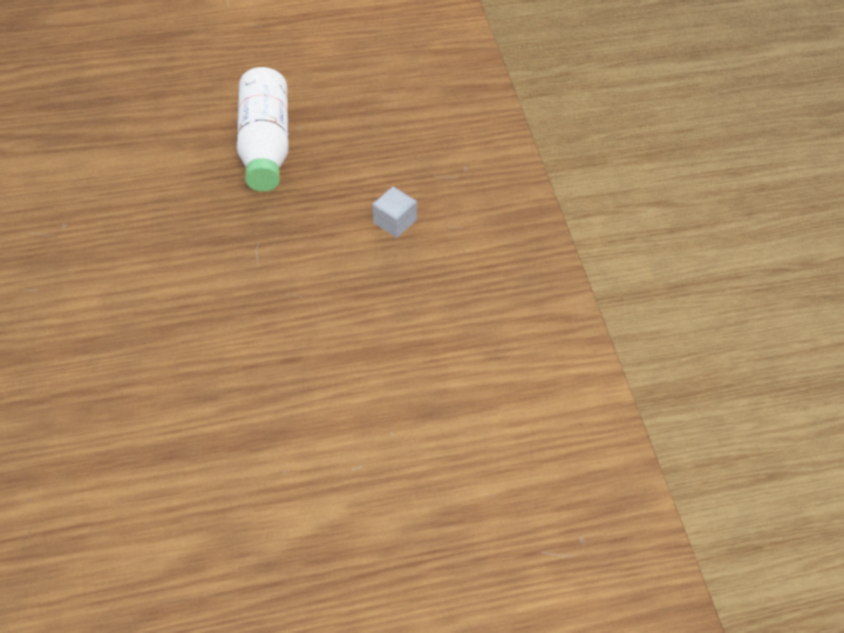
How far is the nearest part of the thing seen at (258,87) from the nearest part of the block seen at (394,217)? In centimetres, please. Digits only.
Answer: 9.2
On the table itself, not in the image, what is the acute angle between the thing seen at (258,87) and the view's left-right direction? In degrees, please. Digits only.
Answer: 84
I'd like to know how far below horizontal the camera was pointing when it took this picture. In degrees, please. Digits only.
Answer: 55
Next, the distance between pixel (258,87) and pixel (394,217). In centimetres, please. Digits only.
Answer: 19.6
